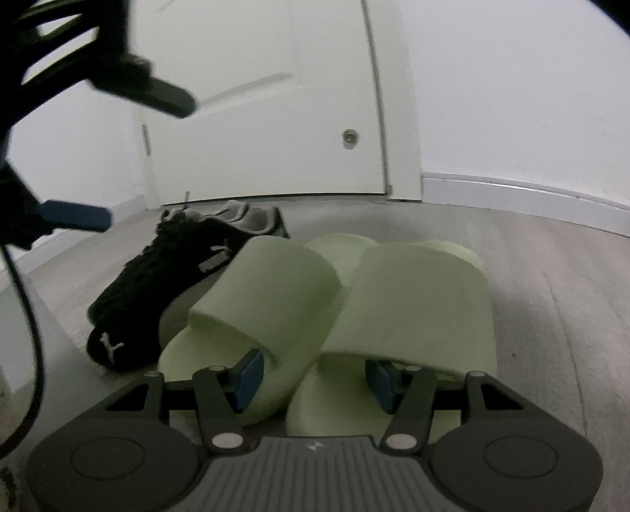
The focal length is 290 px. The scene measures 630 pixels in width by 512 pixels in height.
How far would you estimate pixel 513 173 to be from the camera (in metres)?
0.426

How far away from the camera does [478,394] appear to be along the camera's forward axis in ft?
0.224

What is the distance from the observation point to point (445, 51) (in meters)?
0.363

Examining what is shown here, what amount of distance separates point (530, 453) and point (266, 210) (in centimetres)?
30.9

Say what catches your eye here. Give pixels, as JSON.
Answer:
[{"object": "black cable", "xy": [38, 361]}]

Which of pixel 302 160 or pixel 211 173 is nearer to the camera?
pixel 302 160

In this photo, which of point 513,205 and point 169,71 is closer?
point 513,205

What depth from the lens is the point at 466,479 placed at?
40mm

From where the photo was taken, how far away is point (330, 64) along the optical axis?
1.533 feet

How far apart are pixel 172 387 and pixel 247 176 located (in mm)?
710

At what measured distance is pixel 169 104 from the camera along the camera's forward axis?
0.092 meters

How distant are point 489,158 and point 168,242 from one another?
1.750ft

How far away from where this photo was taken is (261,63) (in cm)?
52.1

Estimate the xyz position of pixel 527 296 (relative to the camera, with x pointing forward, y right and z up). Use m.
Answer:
(0.252, 0.225, -0.011)

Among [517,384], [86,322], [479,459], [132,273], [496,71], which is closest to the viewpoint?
[479,459]

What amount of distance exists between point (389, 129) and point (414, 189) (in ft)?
0.421

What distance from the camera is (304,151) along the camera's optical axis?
599 millimetres

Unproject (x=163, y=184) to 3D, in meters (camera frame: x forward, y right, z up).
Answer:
(0.865, -0.507, 0.343)
